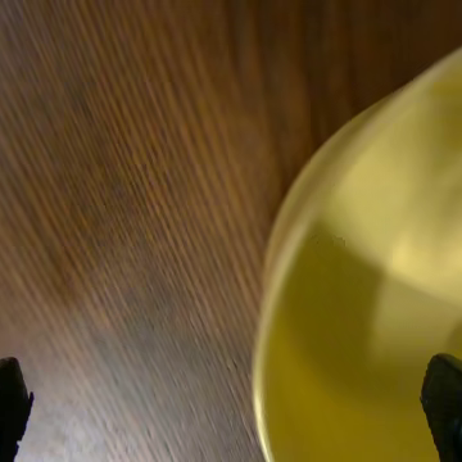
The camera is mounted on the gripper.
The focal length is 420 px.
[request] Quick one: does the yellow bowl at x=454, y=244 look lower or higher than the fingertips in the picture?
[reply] Higher
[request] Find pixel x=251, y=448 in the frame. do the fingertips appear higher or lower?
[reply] Higher
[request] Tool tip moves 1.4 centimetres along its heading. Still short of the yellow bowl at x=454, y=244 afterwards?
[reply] Yes
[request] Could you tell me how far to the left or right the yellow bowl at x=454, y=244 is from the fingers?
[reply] 6.4 centimetres right
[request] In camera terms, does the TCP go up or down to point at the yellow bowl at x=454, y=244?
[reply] Up
